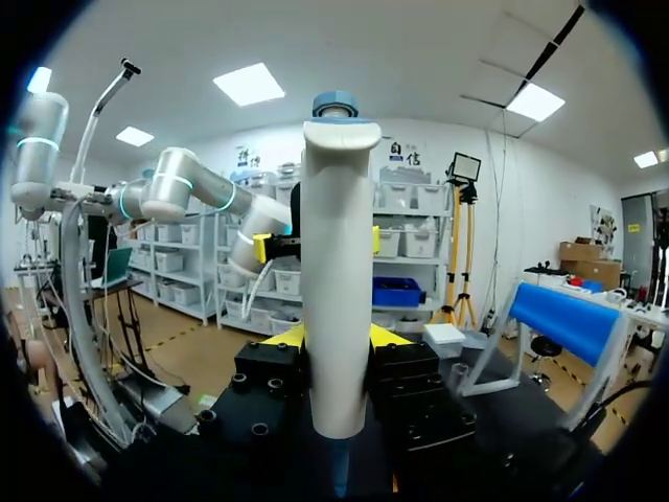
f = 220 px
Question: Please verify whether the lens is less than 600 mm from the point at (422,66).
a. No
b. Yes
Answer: a.

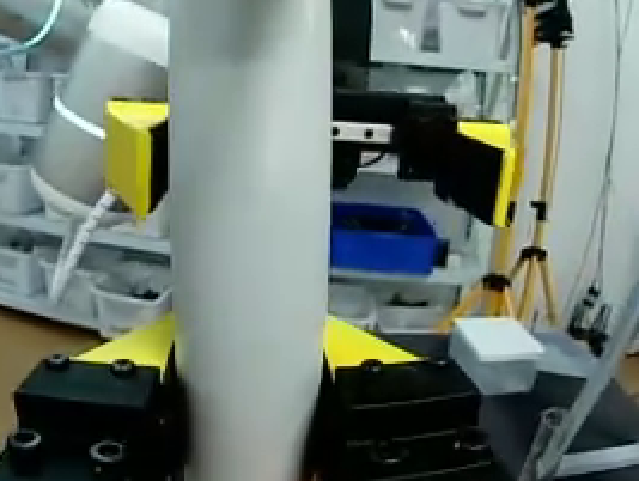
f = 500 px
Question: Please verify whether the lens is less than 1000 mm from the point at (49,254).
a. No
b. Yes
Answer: a.

